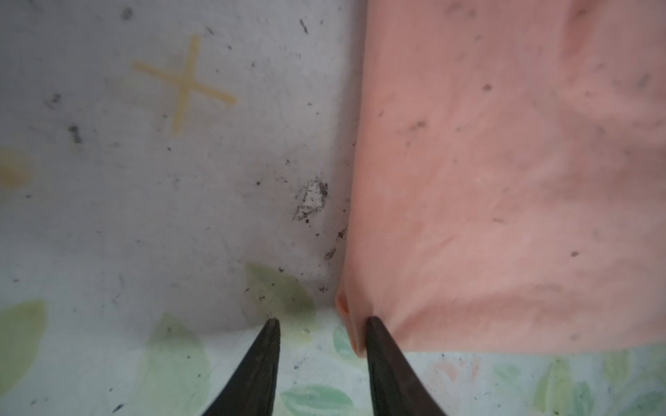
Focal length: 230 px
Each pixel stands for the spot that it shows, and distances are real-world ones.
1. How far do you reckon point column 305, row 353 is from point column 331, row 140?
91 mm
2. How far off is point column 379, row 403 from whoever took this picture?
80 mm
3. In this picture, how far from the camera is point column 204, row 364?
101 mm
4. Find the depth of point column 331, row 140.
94 mm
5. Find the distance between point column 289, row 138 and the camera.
91 mm
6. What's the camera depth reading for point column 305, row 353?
109 mm
